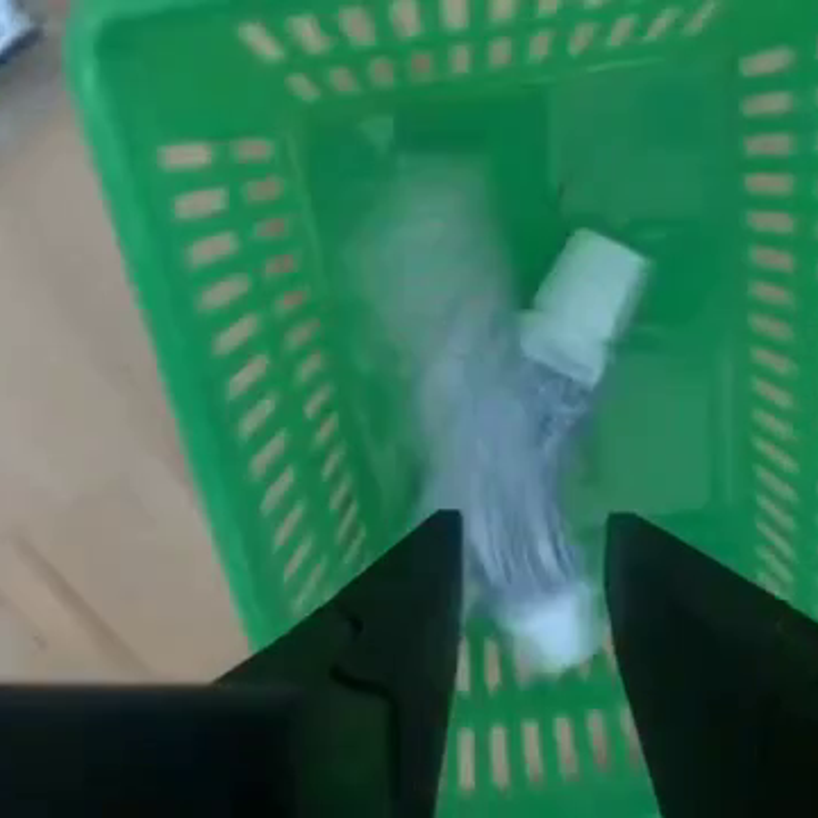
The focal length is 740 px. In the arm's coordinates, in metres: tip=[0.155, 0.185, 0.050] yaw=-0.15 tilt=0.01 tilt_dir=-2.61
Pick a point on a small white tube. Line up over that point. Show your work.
Small white tube: at (539, 398)
Spot straight below the gripper: (537, 453)
Error right in the image: about 0.001 m
Error up in the image: about 0.008 m
Image right, in the arm's axes = (cos(yaw), sin(yaw)) = (cos(-0.15), sin(-0.15)) = (0.989, -0.149)
Image up, in the arm's axes = (-sin(yaw), cos(yaw)) = (0.149, 0.989)
Move = error right * image right + error up * image up = 0.001 * (0.989, -0.149) + 0.008 * (0.149, 0.989) = (0.002, 0.008) m
Target = tip + move = (0.155, 0.185) + (0.002, 0.008) = (0.157, 0.193) m
Length of the move = sqrt(0.002^2 + 0.008^2) = 0.008 m
Lined up already (within 0.02 m)? 0.008 < 0.02, so yes
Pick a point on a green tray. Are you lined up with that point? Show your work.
Green tray: at (189, 296)
Spot straight below the gripper: (537, 453)
Error right in the image: about -0.053 m
Error up in the image: about 0.034 m
Image right, in the arm's axes = (cos(yaw), sin(yaw)) = (cos(-0.15), sin(-0.15)) = (0.989, -0.149)
Image up, in the arm's axes = (-sin(yaw), cos(yaw)) = (0.149, 0.989)
Move = error right * image right + error up * image up = -0.053 * (0.989, -0.149) + 0.034 * (0.149, 0.989) = (-0.047, 0.042) m
Target = tip + move = (0.155, 0.185) + (-0.047, 0.042) = (0.108, 0.227) m
Length of the move = sqrt((-0.047)^2 + 0.042^2) = 0.063 m
Lined up (within 0.02 m)? 0.063 >= 0.02, so no
